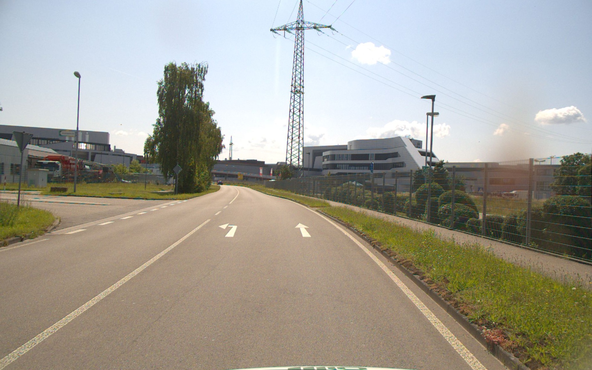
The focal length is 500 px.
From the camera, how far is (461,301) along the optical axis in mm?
5966

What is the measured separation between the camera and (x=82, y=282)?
7.53m

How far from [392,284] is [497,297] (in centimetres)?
193

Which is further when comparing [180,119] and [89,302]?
[180,119]

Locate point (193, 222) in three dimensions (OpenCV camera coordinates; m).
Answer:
(-4.11, 1.47, 19.05)

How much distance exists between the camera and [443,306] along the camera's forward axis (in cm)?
628

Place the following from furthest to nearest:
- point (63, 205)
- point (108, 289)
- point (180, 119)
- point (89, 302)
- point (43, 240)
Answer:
point (180, 119), point (63, 205), point (43, 240), point (108, 289), point (89, 302)

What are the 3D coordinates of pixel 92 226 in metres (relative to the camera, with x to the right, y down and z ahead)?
(-7.10, 1.46, 17.00)

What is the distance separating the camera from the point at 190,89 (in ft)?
183

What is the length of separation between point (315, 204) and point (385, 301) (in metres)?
25.6

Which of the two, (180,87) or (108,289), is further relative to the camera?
(180,87)

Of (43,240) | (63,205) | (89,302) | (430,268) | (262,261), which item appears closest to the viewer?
(89,302)

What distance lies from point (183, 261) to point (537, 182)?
8.41 metres

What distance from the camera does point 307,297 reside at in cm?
665

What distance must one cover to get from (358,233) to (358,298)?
8454 mm

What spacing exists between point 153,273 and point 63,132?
30748 mm

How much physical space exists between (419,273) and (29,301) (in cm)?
554

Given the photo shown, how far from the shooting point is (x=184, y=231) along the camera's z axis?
1566 cm

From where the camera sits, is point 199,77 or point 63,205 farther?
point 199,77

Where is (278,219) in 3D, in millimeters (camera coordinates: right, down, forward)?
(-933, 1487, 20599)

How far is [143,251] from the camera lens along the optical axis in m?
11.0

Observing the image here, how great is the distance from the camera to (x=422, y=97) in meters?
20.5

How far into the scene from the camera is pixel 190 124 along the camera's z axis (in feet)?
185
